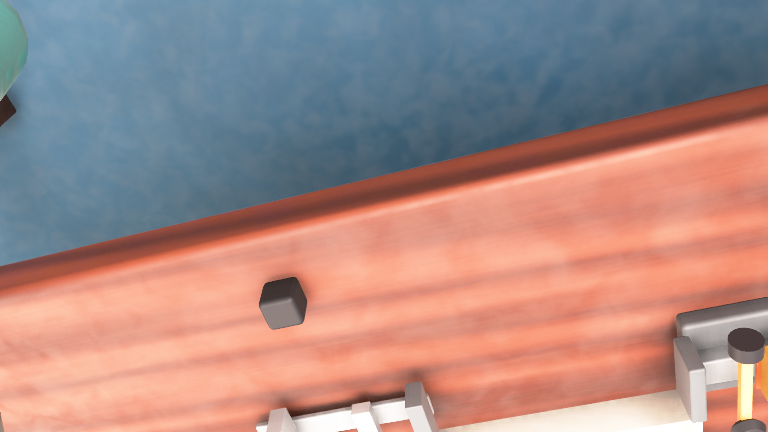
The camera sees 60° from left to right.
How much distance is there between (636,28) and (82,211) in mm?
1146

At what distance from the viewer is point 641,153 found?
1.459ft

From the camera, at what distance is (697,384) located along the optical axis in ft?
1.617

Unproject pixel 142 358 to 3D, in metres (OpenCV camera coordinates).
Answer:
(-0.201, 0.119, 0.558)

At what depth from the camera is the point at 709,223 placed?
474mm

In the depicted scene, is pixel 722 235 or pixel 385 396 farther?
pixel 385 396

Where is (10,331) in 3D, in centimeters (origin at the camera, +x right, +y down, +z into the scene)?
(-30.3, 9.4, 54.3)

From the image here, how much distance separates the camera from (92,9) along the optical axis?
1170 millimetres

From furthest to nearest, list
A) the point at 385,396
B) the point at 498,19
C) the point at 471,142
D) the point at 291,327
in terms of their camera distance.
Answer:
the point at 471,142 > the point at 498,19 > the point at 385,396 > the point at 291,327

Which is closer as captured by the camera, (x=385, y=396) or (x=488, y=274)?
(x=488, y=274)

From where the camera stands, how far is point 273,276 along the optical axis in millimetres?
507

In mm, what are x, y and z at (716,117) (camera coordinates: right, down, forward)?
(221, -65, 445)

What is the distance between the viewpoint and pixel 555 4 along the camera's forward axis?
1.152 metres

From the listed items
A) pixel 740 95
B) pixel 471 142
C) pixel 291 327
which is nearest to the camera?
pixel 740 95

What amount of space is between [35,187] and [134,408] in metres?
0.954

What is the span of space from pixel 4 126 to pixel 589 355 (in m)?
1.210

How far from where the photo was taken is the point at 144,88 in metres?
1.251

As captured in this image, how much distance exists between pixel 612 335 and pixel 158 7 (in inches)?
38.15

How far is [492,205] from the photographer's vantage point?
46.8cm

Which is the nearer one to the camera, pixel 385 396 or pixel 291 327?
pixel 291 327

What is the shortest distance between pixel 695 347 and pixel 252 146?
0.969m

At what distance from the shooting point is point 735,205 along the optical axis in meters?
0.465

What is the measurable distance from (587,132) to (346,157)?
0.880m
